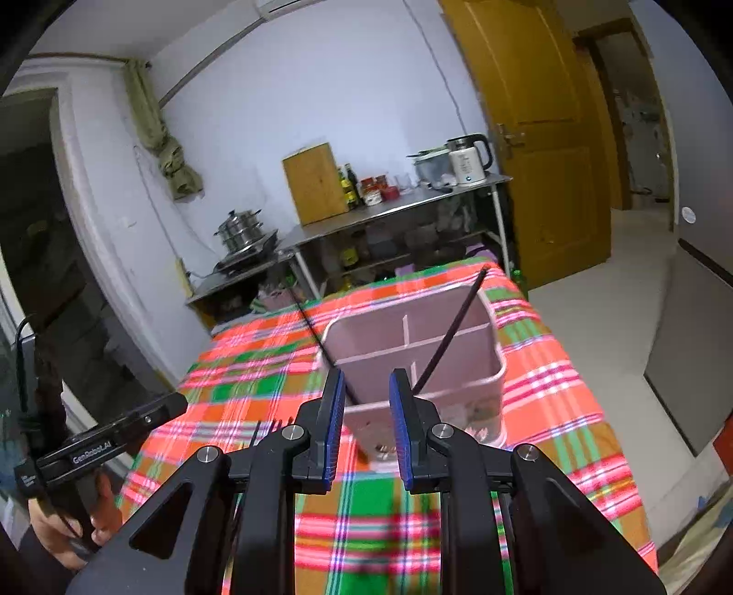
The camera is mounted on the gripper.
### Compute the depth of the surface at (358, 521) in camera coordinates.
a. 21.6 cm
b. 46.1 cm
a.

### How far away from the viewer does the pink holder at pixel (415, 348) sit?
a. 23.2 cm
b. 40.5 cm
a.

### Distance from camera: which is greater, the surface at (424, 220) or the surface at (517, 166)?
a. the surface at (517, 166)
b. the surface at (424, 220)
b.

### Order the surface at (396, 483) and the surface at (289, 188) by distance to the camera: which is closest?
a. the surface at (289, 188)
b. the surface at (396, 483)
b.

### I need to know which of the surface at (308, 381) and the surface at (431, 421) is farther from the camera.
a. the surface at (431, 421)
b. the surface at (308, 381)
b.

